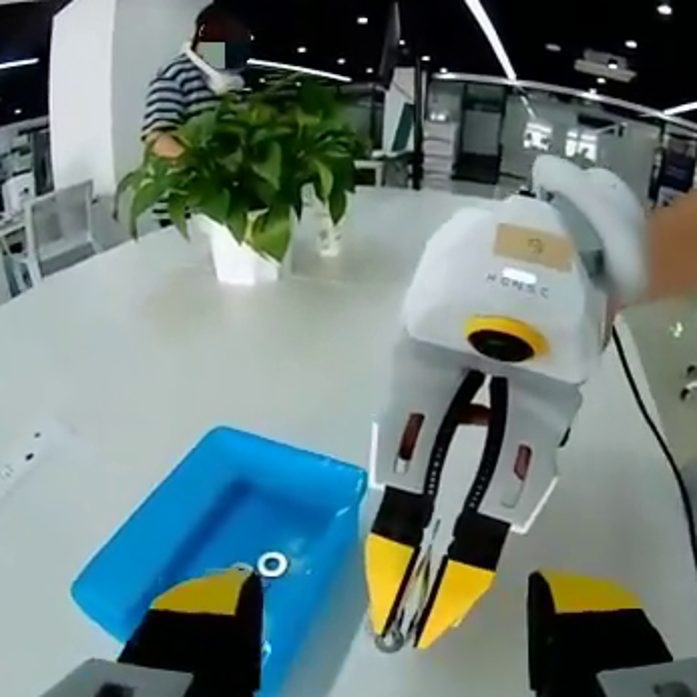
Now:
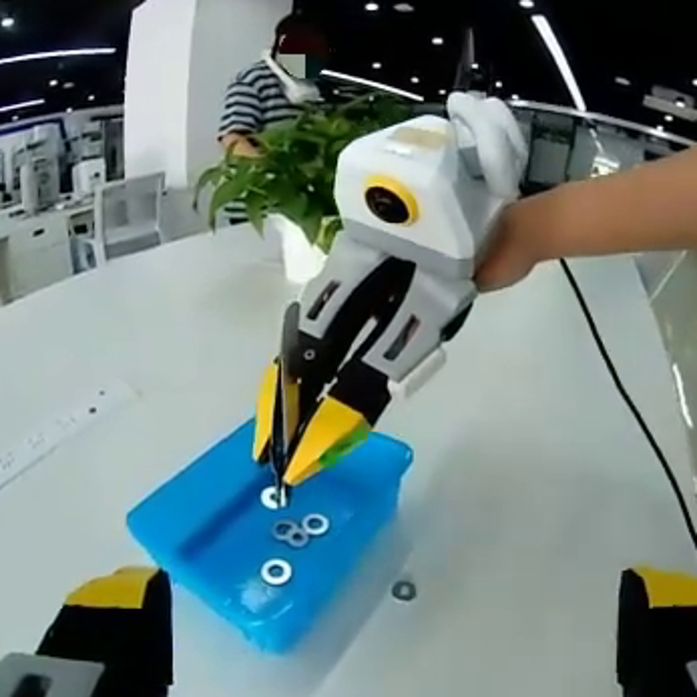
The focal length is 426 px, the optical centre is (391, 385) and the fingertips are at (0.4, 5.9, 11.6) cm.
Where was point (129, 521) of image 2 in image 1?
[75, 590]
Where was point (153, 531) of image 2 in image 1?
[102, 596]
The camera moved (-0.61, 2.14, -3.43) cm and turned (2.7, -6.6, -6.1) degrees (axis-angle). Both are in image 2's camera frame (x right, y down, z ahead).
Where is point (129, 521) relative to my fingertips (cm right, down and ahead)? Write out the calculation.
In image 1: (75, 590)
Lens distortion: too large to triangulate
Depth ≈ 21.1 cm
Right of the camera ≈ -15.8 cm
Down from the camera ≈ 8.2 cm
From the fingertips = (right, down, depth) - fingertips = (-15.8, 8.2, 21.1) - (0.4, 5.9, 11.6) = (-16.2, 2.3, 9.5) cm
Between the fingers? no
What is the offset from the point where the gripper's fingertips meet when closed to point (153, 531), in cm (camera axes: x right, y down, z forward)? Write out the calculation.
In image 1: (102, 596)
Lens distortion: too large to triangulate
Depth ≈ 23.1 cm
Right of the camera ≈ -15.3 cm
Down from the camera ≈ 9.4 cm
From the fingertips = (right, down, depth) - fingertips = (-15.3, 9.4, 23.1) - (0.4, 5.9, 11.6) = (-15.7, 3.5, 11.5) cm
Between the fingers? no
